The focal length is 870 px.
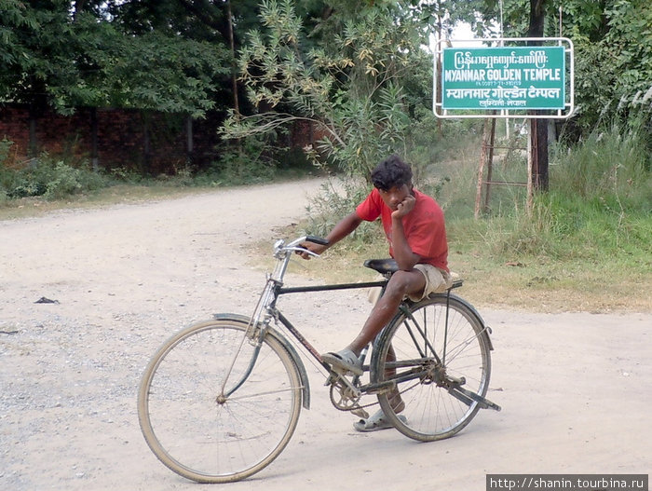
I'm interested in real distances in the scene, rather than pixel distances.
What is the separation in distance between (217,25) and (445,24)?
27.9ft

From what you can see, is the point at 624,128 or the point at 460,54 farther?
the point at 624,128

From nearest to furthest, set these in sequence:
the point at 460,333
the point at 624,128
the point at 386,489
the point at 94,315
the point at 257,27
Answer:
the point at 386,489 → the point at 460,333 → the point at 94,315 → the point at 624,128 → the point at 257,27

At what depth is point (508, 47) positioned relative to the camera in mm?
10266

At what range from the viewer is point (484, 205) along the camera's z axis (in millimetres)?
11875

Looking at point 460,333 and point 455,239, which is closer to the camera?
point 460,333

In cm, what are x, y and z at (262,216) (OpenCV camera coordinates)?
(-108, -49, 1471)

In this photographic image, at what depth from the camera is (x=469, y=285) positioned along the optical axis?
28.4 feet

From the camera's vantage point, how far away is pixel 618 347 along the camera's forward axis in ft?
21.2

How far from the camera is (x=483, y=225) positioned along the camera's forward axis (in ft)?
36.2

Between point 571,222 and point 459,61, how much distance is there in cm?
242

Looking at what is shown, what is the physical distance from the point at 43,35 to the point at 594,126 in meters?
11.3

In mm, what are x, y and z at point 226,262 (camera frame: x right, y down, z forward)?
(-1171, 198, 10297)

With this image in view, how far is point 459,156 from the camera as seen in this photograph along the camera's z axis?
13859 mm

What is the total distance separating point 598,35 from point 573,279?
9848 mm

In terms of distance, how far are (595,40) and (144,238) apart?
10206 mm

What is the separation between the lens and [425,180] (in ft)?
39.5

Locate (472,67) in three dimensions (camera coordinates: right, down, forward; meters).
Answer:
(1.75, -2.12, 10.38)

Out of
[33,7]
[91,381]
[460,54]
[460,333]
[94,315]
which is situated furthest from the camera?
[33,7]

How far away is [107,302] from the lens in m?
8.10

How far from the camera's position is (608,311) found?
25.2 ft

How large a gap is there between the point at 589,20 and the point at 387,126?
13.8ft

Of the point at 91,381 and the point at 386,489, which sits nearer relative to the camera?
the point at 386,489
